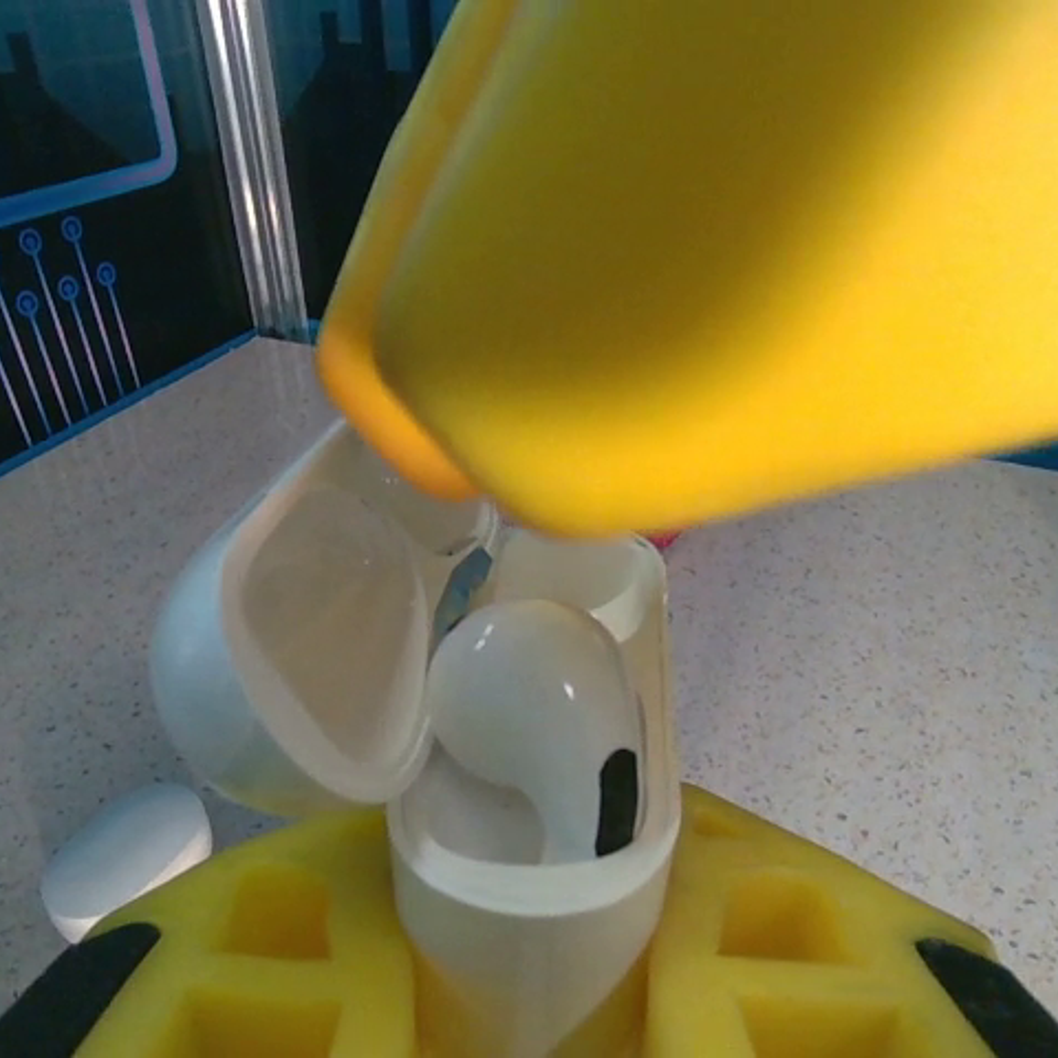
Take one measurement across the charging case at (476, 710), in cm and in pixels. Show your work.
Actual size ≈ 4.0 cm
Edge pixels: (261, 491), (662, 901)
Size in pixels = √((662 − 261)² + (901 − 491)²) = 573 px
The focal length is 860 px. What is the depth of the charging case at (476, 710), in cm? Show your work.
Distance from the camera = focal length × actual size / size in pixels = 860 × 4.0 / 573 = 6.0 cm
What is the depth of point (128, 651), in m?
0.425
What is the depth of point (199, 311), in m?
0.763
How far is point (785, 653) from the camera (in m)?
0.418
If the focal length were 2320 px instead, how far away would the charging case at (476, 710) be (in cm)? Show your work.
Distance from the camera = focal length × actual size / size in pixels = 2320 × 4.0 / 573 = 16.2 cm
